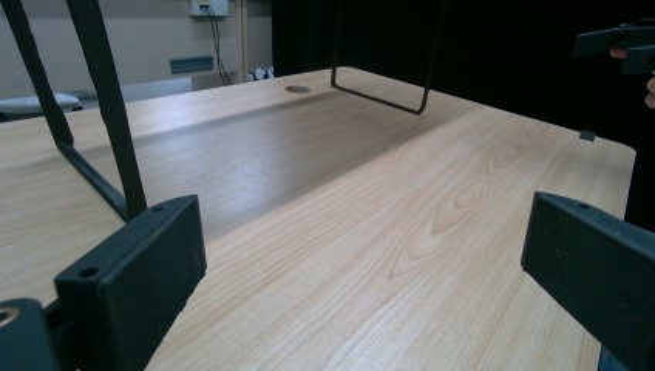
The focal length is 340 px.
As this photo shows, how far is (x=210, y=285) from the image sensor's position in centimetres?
26.3

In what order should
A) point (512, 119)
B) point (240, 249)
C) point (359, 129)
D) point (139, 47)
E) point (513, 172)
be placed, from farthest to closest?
point (139, 47), point (512, 119), point (359, 129), point (513, 172), point (240, 249)

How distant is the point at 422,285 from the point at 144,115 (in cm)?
51.3

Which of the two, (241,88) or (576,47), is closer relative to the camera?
(576,47)

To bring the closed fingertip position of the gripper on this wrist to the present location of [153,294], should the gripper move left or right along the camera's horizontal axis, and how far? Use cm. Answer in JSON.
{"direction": "left", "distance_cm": 4.6}

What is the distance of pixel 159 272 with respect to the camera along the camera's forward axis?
0.237ft

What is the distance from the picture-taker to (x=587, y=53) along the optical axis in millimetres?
512

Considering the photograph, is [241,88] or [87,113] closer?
[87,113]

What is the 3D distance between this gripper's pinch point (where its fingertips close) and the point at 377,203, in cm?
28.2

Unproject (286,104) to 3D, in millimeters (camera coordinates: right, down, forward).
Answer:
(-81, -164, 672)

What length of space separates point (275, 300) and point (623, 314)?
0.725 ft

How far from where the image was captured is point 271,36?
193.4 centimetres

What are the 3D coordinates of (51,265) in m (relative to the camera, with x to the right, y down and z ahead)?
(-0.218, 0.062, 0.263)

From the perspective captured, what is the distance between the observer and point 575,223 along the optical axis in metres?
0.08

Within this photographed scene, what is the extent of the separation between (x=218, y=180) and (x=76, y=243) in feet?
0.51

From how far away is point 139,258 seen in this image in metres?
0.07

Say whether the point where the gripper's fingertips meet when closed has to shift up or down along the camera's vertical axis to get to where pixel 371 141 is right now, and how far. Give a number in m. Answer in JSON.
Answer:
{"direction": "up", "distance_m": 0.081}

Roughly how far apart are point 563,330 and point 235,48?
6.257ft

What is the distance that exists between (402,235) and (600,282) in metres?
0.27

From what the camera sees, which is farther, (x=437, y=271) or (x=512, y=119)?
(x=512, y=119)

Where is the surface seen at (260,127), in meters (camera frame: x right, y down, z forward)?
(-0.111, -0.097, 0.555)

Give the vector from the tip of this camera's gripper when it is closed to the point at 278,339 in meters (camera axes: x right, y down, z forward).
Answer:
(-0.043, 0.097, 0.115)

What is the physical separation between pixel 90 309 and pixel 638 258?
0.10 meters

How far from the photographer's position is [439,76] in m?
1.30

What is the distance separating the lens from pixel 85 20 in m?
0.23

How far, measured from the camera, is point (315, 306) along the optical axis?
0.26 meters

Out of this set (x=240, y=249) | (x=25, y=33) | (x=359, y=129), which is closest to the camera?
(x=240, y=249)
